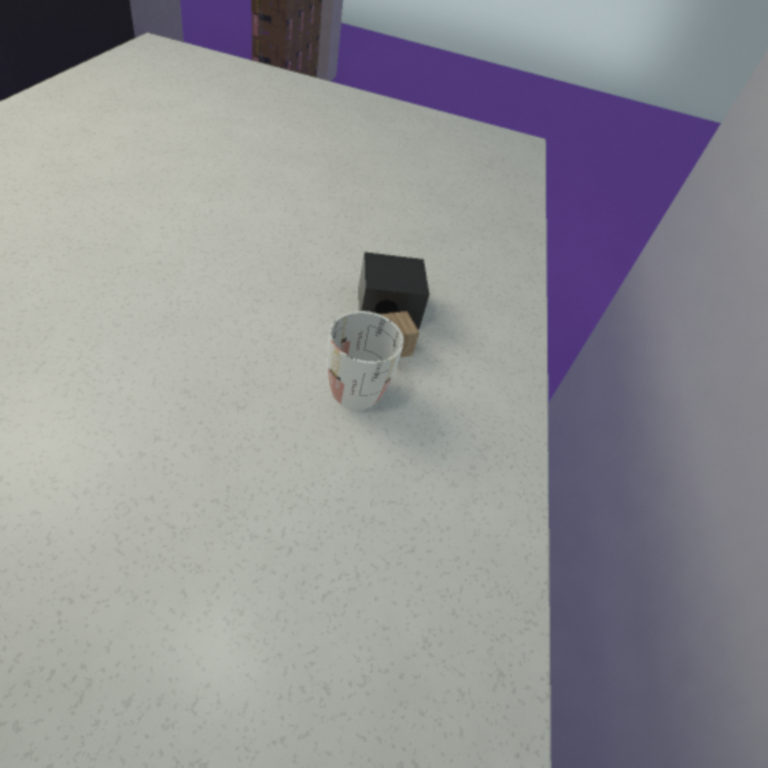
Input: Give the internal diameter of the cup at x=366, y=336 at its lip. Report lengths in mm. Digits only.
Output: 68
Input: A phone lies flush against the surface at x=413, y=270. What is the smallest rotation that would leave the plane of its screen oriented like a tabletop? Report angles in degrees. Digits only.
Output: 0
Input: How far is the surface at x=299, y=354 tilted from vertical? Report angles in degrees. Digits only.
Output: 90
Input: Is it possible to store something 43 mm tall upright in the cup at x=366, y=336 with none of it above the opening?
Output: yes
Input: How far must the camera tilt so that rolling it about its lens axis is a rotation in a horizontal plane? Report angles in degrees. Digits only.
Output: 43
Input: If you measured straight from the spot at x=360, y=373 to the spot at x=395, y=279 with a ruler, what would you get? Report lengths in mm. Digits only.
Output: 173
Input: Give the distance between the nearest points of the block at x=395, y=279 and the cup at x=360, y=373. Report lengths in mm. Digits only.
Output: 73
